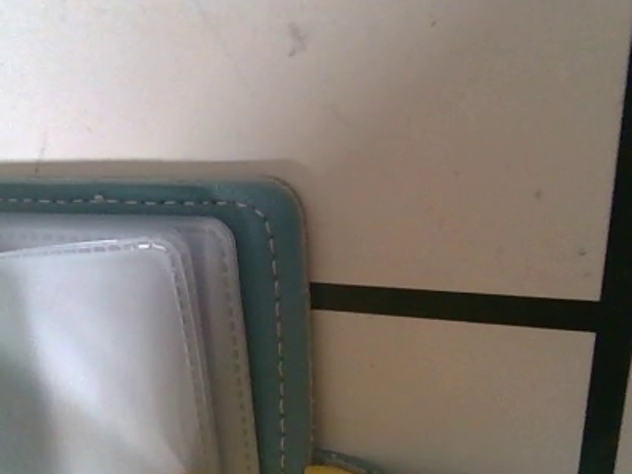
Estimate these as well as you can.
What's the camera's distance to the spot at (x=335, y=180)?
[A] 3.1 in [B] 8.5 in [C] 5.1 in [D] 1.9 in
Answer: A
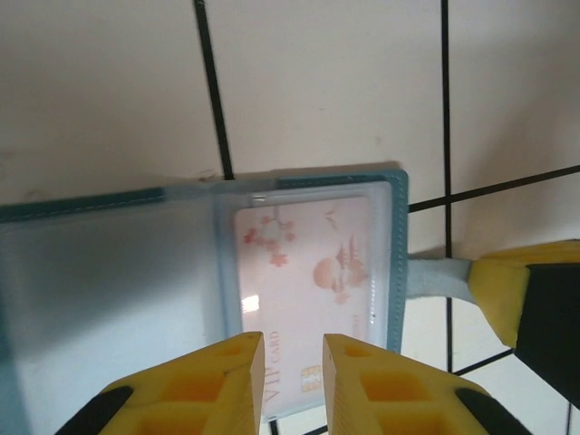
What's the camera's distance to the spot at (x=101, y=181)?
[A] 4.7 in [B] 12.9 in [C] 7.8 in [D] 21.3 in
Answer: A
